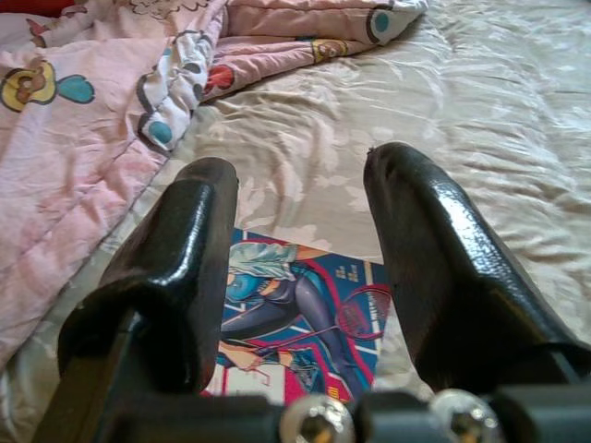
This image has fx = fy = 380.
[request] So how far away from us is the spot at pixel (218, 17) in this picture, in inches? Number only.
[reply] 22.0
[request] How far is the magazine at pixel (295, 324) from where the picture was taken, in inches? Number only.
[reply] 11.7
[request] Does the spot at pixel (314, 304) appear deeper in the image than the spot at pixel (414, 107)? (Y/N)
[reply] N
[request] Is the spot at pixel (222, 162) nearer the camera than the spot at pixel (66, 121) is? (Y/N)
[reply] Y
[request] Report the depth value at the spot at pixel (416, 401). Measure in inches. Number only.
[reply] 2.1
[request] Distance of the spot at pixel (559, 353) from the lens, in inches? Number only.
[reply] 2.4
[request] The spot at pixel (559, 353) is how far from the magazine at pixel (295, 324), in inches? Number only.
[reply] 9.8
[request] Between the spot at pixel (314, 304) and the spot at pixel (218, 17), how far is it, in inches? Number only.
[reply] 18.5
